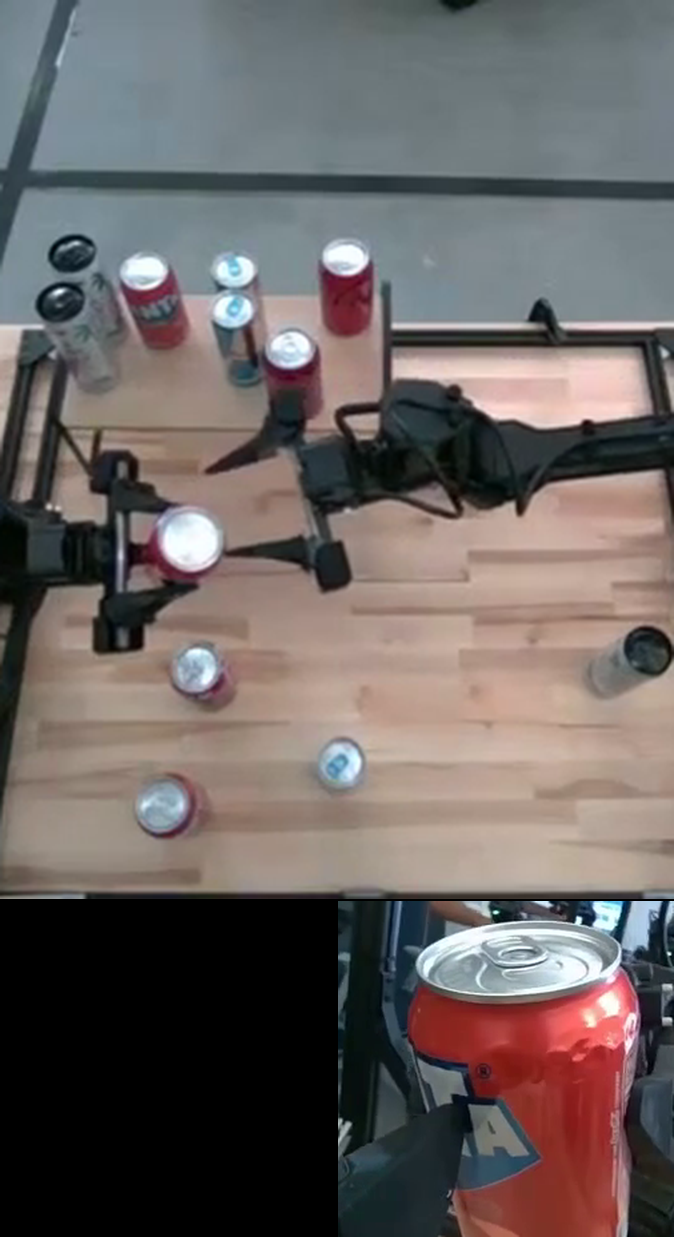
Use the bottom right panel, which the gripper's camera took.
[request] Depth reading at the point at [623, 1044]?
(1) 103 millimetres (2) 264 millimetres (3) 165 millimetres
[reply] (1) 103 millimetres
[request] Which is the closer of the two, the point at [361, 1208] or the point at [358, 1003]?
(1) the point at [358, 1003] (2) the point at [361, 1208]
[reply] (2) the point at [361, 1208]
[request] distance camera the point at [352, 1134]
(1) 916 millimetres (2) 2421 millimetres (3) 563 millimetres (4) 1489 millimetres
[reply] (3) 563 millimetres
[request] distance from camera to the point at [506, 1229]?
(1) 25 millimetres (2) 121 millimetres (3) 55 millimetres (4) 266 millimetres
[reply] (2) 121 millimetres
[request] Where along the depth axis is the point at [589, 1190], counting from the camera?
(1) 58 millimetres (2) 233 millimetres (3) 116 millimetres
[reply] (3) 116 millimetres
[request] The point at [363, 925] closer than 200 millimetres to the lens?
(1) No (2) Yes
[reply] (1) No
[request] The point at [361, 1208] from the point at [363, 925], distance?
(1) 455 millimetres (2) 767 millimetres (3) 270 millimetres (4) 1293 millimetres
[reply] (1) 455 millimetres
